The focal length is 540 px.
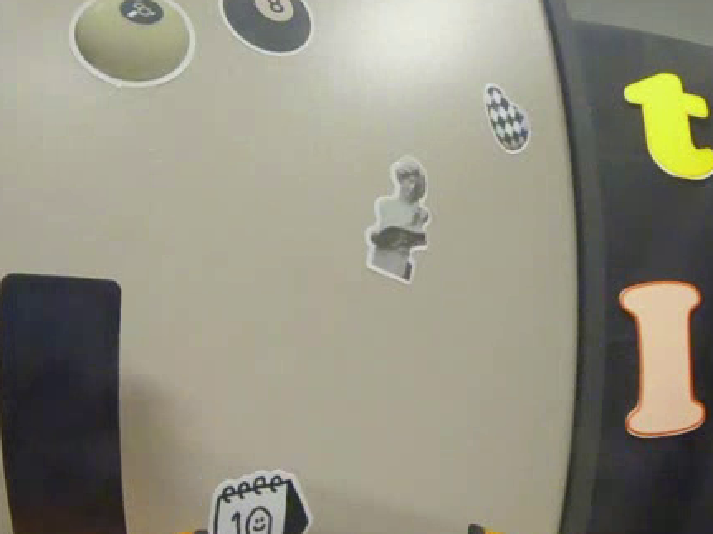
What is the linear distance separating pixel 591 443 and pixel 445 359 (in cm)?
16.4

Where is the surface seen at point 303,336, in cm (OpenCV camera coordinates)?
(-1.8, 2.6, 17.6)

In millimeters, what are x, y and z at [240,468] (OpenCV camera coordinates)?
(-37, 72, 154)

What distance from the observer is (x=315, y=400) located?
0.177m

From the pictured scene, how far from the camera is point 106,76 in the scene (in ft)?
0.448

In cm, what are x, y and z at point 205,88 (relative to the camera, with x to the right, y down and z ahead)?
(-4.8, -6.7, 15.9)

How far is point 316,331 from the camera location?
180mm

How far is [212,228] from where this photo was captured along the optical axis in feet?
0.516

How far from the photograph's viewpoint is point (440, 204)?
0.233 metres

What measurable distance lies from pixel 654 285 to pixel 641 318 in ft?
0.225

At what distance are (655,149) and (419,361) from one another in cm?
85.6

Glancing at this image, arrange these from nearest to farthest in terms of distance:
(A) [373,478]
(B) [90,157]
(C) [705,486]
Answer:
1. (B) [90,157]
2. (A) [373,478]
3. (C) [705,486]

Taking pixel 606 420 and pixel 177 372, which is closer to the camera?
pixel 177 372

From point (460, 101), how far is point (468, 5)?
0.086 m

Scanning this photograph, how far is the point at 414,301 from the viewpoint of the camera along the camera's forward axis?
0.215 m

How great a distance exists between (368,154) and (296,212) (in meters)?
0.047

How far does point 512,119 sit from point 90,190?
235 mm

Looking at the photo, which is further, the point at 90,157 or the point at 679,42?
the point at 679,42

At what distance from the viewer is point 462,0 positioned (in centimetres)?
27.2

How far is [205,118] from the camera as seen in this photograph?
0.520 ft

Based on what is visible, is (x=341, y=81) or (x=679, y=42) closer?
(x=341, y=81)

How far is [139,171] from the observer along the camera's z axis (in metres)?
0.143

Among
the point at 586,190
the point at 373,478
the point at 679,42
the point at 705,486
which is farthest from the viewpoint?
the point at 679,42
